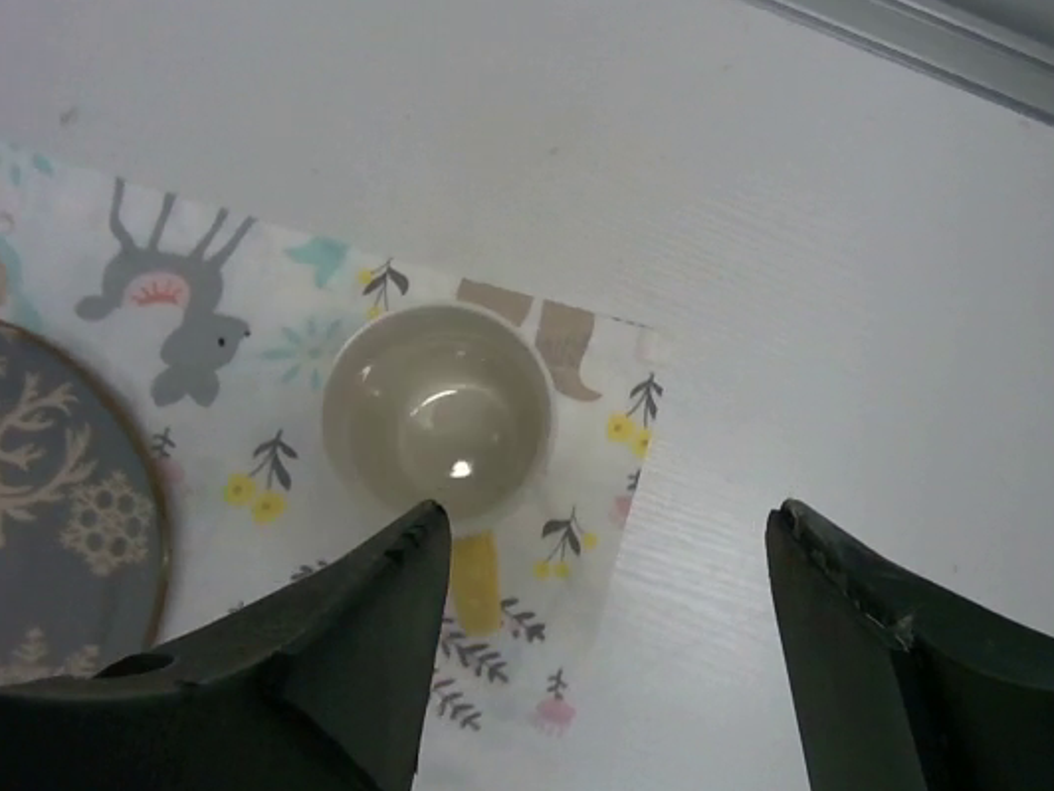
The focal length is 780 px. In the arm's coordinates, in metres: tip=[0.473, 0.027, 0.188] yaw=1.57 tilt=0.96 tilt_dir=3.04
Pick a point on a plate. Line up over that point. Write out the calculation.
Plate: at (68, 498)
Where the gripper would land: (548, 500)
Gap right in the picture ≈ -0.201 m
Gap up in the picture ≈ 0.003 m
Picture right, in the arm's axes = (cos(yaw), sin(yaw)) = (cos(1.57), sin(1.57)) = (0.001, 1.000)
Picture up, in the arm's axes = (-sin(yaw), cos(yaw)) = (-1.000, 0.001)
Move = gap right * picture right + gap up * picture up = -0.201 * (0.001, 1.000) + 0.003 * (-1.000, 0.001) = (-0.003, -0.201) m
New position = tip + move = (0.473, 0.027) + (-0.003, -0.201) = (0.470, -0.174) m
Length of the move = sqrt((-0.003)^2 + (-0.201)^2) = 0.201 m
Lined up before moving (within 0.02 m)? 0.201 >= 0.02, so no
